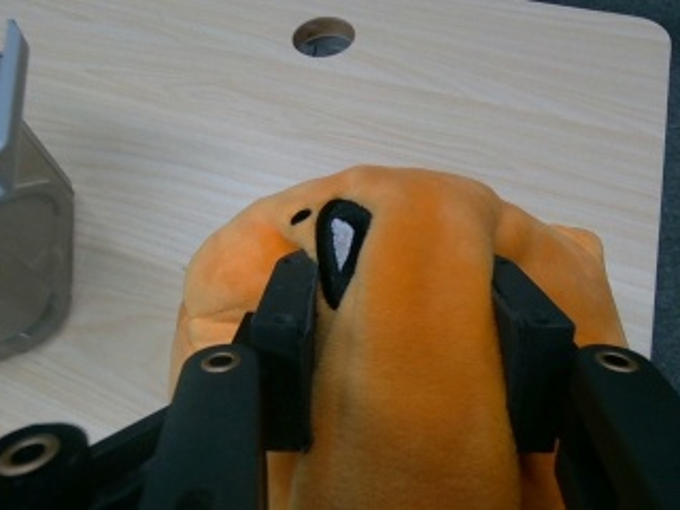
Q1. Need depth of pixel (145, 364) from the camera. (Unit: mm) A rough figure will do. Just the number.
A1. 246

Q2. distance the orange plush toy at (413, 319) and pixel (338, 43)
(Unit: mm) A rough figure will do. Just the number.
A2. 343

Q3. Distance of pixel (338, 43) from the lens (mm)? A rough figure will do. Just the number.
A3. 370

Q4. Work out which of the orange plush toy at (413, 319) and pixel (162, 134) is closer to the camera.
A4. orange plush toy at (413, 319)

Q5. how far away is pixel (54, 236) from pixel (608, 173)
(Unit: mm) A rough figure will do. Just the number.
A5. 331

